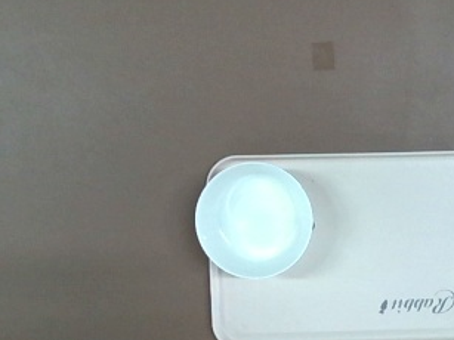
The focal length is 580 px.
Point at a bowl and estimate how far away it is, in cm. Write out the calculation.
Pixel: (255, 209)
Edges: (195, 220), (312, 220)
Size in the image = 312 - 195 = 117 px
Actual size ~ 12.0 cm
Depth = focal length * actual size / size in the image = 580 * 12.0 / 117 = 59.5 cm
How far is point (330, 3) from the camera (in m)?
0.612
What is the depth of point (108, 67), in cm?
61.5
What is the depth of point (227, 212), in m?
0.614
